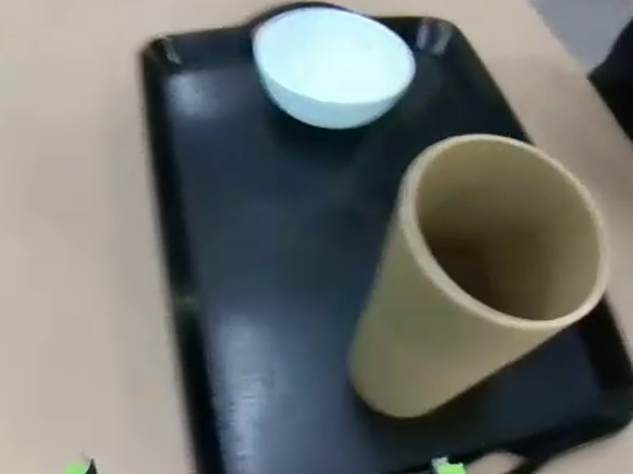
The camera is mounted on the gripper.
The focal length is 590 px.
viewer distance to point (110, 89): 46.6 cm
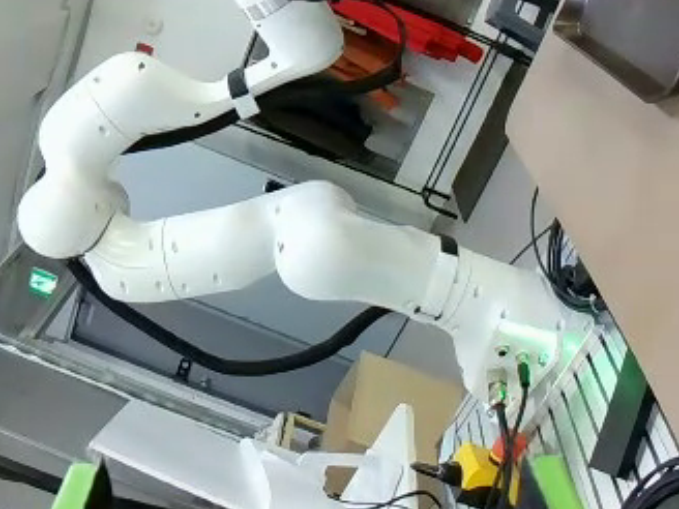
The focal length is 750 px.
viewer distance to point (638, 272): 56.1 cm
